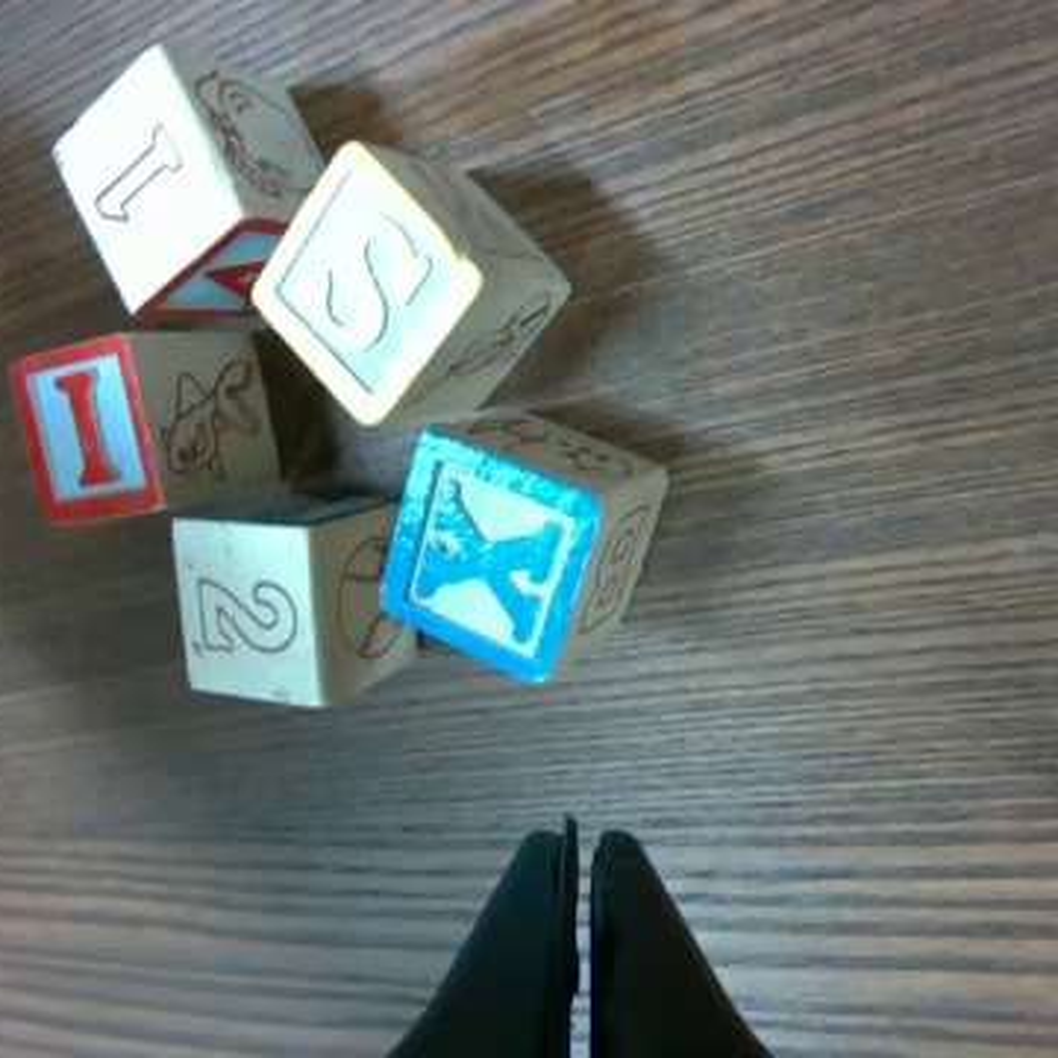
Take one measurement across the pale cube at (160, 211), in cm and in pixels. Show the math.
Physical size ≈ 3.9 cm
Endpoints: (118, 293), (232, 74)
Size in the image = √((232 - 118)² + (293 - 74)²) = 247 px
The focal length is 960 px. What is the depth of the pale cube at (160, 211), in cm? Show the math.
Depth = focal length × physical size / size in the image = 960 × 3.9 / 247 = 15.2 cm
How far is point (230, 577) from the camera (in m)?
0.155
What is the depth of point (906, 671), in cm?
14.5
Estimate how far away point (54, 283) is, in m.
0.198
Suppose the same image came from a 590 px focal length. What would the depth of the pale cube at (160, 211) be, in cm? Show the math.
Depth = focal length × physical size / size in the image = 590 × 3.9 / 247 = 9.3 cm
